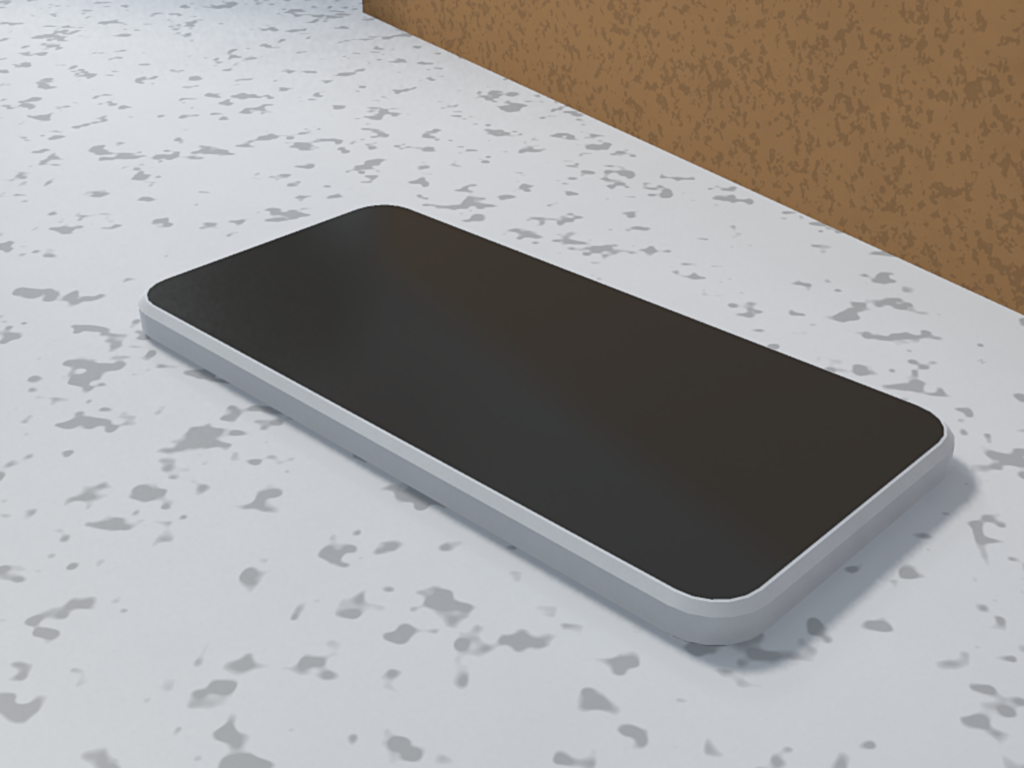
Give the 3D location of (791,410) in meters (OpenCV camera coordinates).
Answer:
(0.048, 0.005, 0.226)

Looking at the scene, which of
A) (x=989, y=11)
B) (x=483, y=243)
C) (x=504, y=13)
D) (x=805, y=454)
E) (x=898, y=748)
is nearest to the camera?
(x=898, y=748)

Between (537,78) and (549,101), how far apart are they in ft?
0.035

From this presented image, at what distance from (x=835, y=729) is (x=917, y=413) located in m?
0.072

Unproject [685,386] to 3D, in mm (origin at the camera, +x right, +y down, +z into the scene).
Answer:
(31, 0, 234)

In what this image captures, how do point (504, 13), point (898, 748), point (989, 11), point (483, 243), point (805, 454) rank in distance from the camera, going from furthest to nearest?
point (504, 13), point (483, 243), point (989, 11), point (805, 454), point (898, 748)

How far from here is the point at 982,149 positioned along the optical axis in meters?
0.273

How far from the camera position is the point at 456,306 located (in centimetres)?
26.1

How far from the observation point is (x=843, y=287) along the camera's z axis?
288mm

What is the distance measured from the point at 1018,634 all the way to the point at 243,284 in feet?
0.533

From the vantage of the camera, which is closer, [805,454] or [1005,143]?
[805,454]

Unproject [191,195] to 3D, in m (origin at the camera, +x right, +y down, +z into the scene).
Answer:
(-0.082, -0.048, 0.335)

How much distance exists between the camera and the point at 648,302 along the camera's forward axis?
263 mm

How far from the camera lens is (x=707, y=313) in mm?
277

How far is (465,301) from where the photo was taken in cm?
26.3

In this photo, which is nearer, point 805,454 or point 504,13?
point 805,454

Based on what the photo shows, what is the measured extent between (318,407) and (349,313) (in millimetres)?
34

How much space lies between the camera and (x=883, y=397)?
0.756ft

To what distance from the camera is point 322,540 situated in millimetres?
208

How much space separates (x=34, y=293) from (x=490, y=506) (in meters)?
0.135

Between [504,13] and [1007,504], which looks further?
[504,13]

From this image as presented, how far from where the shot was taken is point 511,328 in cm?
25.3

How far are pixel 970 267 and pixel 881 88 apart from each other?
45 mm
